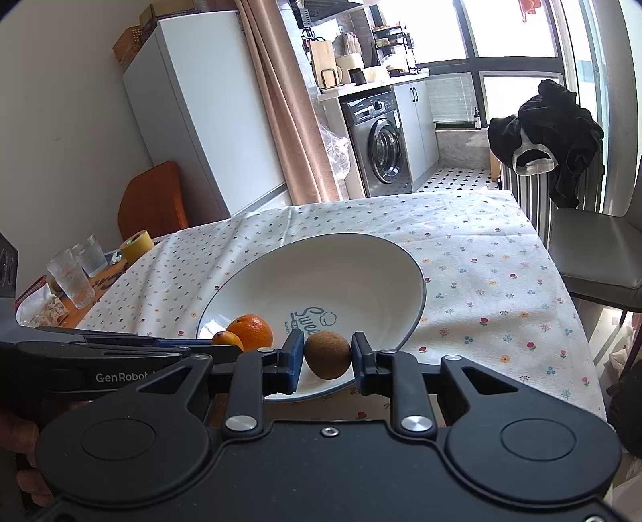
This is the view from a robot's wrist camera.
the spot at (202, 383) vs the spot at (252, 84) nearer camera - the spot at (202, 383)
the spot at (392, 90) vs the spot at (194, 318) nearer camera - the spot at (194, 318)
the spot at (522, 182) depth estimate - 93 cm
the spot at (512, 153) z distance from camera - 88 cm
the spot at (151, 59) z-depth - 81 cm
